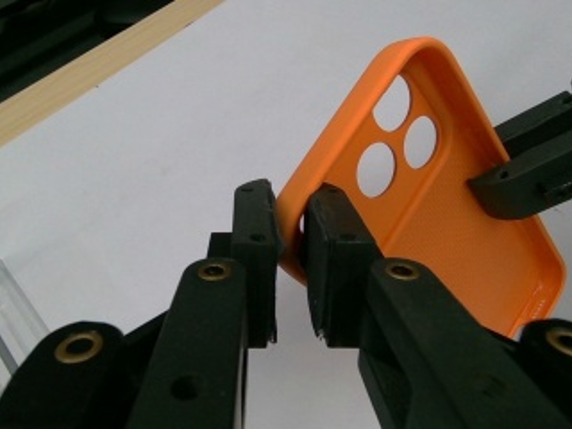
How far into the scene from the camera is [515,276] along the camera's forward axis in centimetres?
17.4

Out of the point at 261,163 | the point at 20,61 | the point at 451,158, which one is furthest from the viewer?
the point at 20,61

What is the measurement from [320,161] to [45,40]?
1.969 metres

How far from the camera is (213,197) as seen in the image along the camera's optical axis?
0.284m

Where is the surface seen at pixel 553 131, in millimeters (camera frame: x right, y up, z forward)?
(92, 29, 139)

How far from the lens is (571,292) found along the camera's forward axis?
0.232 metres

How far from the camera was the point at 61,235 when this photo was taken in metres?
0.272

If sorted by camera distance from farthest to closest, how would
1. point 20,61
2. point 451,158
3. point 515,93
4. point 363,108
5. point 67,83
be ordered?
point 20,61 → point 67,83 → point 515,93 → point 451,158 → point 363,108

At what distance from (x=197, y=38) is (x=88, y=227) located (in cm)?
23.8

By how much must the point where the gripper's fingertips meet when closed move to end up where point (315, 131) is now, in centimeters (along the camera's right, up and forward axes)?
(2.0, 6.9, 20.4)

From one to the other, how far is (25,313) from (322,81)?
0.963 feet

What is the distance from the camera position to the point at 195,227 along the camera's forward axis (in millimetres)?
270

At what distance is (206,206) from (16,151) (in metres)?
0.190

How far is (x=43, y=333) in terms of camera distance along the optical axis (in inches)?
9.08

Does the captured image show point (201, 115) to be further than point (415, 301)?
Yes

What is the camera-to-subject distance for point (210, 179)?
293mm

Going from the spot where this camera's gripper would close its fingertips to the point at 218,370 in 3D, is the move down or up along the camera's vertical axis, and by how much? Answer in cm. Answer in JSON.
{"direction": "down", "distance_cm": 1.9}

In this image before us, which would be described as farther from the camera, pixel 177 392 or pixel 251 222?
pixel 251 222

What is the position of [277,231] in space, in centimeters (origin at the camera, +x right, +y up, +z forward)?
(-0.2, -0.4, 9.2)

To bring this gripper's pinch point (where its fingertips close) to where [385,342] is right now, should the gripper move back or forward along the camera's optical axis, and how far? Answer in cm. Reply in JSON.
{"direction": "back", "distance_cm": 4.1}

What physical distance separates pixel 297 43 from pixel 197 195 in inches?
7.85

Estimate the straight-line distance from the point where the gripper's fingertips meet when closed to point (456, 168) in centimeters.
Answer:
5.7

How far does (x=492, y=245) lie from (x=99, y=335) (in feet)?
0.481

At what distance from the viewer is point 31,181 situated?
30.3cm

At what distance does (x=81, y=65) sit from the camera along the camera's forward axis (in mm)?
425

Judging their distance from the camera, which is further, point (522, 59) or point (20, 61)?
point (20, 61)

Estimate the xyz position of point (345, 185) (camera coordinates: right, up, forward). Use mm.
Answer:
(17, 8, 111)
